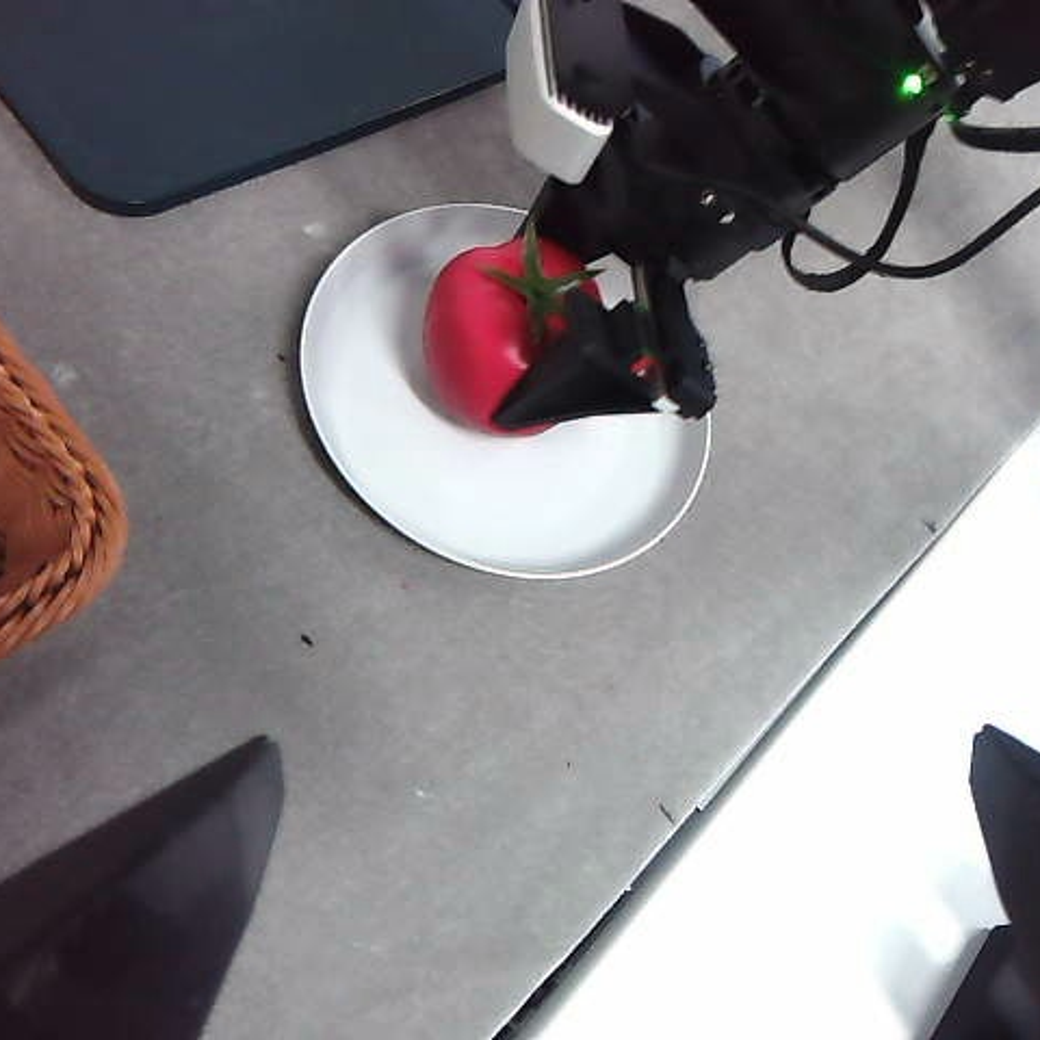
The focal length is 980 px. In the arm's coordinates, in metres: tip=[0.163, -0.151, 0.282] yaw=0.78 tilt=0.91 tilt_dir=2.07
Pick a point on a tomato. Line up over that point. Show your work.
Tomato: at (479, 330)
Spot straight below the gripper: (382, 955)
Error right in the picture ≈ 0.004 m
Error up in the picture ≈ 0.221 m
Picture right, in the arm's axes = (cos(yaw), sin(yaw)) = (cos(0.78), sin(0.78)) = (0.711, 0.703)
Picture up, in the arm's axes = (-sin(yaw), cos(yaw)) = (-0.703, 0.711)
Move = error right * picture right + error up * picture up = 0.004 * (0.711, 0.703) + 0.221 * (-0.703, 0.711) = (-0.153, 0.160) m
Target = tip + move = (0.163, -0.151) + (-0.153, 0.160) = (0.010, 0.009) m
Length of the move = sqrt((-0.153)^2 + 0.160^2) = 0.221 m
Already lined up (within 0.02 m)? 0.221 >= 0.02, so no
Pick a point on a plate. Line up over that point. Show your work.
Plate: at (549, 510)
Spot straight below the gripper: (382, 955)
Error right in the picture ≈ 0.050 m
Error up in the picture ≈ 0.180 m
Picture right, in the arm's axes = (cos(yaw), sin(yaw)) = (cos(0.78), sin(0.78)) = (0.711, 0.703)
Picture up, in the arm's axes = (-sin(yaw), cos(yaw)) = (-0.703, 0.711)
Move = error right * picture right + error up * picture up = 0.050 * (0.711, 0.703) + 0.180 * (-0.703, 0.711) = (-0.091, 0.163) m
Target = tip + move = (0.163, -0.151) + (-0.091, 0.163) = (0.072, 0.012) m
Length of the move = sqrt((-0.091)^2 + 0.163^2) = 0.187 m
Already lined up (within 0.02 m)? 0.187 >= 0.02, so no
